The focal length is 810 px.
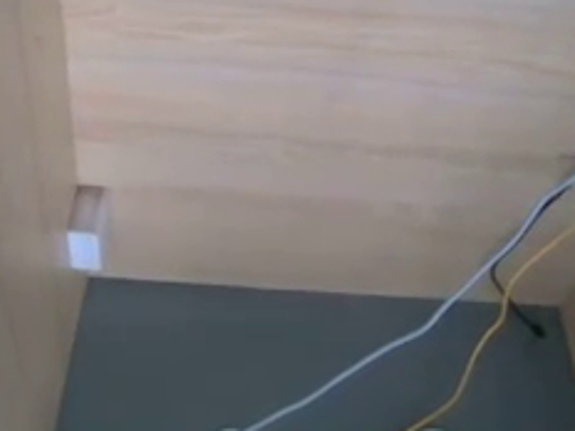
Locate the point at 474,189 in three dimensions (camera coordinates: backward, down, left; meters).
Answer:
(-1.111, -0.034, -0.250)

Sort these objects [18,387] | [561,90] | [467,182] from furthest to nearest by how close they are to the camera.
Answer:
[467,182]
[561,90]
[18,387]

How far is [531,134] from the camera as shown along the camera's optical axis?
1037 mm

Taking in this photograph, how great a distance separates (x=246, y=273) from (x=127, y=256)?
0.179 m

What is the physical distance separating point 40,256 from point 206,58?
0.948 feet

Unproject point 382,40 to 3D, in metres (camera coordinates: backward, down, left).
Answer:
(-0.923, -0.195, -0.108)

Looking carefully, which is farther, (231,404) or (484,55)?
(231,404)

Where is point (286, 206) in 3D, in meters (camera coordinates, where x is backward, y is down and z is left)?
(-1.129, -0.011, 0.001)

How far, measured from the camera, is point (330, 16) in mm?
894

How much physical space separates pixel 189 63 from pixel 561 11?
41.4 centimetres

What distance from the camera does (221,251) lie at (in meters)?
1.198

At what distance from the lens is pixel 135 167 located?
3.485 feet

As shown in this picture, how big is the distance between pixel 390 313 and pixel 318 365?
0.142m

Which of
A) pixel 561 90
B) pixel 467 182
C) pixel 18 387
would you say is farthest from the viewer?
pixel 467 182

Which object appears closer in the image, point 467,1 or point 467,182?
point 467,1

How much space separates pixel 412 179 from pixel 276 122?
20.6 centimetres

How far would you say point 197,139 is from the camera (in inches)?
40.54

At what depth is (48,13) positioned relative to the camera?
0.802 meters

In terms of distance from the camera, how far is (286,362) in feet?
3.926

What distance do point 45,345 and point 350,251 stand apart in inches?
17.88

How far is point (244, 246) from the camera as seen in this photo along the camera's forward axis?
46.81 inches

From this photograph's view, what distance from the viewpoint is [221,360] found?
118.8 cm

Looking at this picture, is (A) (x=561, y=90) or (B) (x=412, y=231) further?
(B) (x=412, y=231)
